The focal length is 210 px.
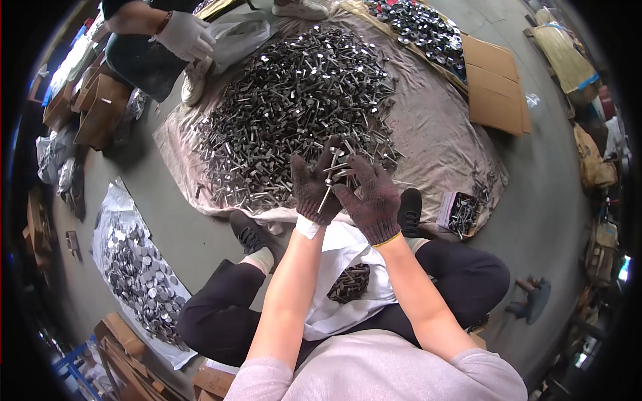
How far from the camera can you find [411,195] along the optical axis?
62.2 cm

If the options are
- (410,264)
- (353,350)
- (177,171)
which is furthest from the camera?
(177,171)

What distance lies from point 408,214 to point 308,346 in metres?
0.474

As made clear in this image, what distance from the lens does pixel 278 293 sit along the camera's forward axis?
31.3cm

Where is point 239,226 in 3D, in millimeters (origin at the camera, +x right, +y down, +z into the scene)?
(-271, 74, 612)

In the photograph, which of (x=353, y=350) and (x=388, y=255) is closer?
(x=353, y=350)

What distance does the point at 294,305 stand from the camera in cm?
30.8

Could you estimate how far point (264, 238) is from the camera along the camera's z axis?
0.606 m

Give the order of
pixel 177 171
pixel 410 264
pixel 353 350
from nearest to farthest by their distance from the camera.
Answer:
pixel 353 350
pixel 410 264
pixel 177 171

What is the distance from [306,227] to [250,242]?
30.8cm

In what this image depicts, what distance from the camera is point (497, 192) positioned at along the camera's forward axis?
2.236 feet

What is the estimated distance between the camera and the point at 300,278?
1.093 feet

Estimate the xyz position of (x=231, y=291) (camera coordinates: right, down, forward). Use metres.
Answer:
(-0.184, 0.175, 0.350)

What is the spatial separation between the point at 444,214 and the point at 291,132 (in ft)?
1.914

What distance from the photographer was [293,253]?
1.135ft

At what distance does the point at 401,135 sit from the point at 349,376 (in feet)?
2.293

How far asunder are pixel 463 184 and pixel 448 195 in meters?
0.112

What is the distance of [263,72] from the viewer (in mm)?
582

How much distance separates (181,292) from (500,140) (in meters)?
1.571

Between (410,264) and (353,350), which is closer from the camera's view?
(353,350)

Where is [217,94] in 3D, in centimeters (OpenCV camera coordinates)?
(-42.3, -43.1, 64.5)

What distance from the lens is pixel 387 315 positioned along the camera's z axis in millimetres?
427
